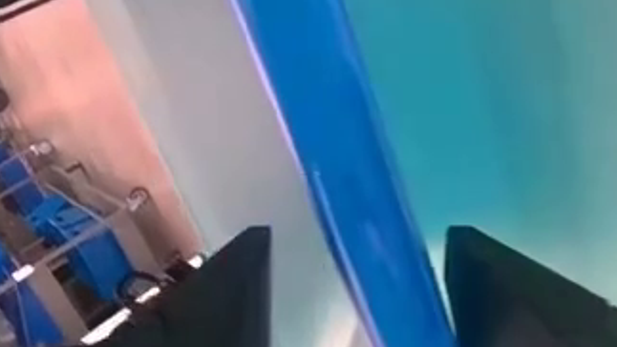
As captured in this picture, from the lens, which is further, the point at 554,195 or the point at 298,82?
the point at 554,195

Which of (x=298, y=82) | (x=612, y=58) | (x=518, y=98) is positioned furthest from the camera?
(x=518, y=98)

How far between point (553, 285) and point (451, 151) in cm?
11.9

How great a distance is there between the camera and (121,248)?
3361mm

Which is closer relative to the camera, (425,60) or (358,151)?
(358,151)

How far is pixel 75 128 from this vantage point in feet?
11.27

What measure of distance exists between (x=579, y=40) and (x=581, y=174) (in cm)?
3.8

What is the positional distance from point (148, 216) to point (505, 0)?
3307 millimetres

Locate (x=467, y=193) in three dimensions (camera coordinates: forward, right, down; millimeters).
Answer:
(199, 51, 6)

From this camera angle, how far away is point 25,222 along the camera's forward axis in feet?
12.03

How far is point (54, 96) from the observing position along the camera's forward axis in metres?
3.45

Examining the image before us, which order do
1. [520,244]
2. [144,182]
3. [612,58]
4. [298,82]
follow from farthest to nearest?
1. [144,182]
2. [520,244]
3. [612,58]
4. [298,82]

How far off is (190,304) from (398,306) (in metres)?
0.04

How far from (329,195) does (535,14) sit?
87 millimetres

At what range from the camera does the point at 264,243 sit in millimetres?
93

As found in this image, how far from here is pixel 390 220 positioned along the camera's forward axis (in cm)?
9.3

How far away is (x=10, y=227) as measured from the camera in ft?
12.00

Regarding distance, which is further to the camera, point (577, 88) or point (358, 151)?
point (577, 88)

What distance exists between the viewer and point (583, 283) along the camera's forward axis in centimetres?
18.2

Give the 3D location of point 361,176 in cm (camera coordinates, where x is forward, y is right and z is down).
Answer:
(9.1, 0.8, 0.0)

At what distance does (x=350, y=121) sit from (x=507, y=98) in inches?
3.60

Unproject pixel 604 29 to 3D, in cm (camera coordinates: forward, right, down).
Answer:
(13.5, 6.6, -3.2)

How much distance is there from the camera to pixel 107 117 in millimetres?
2922
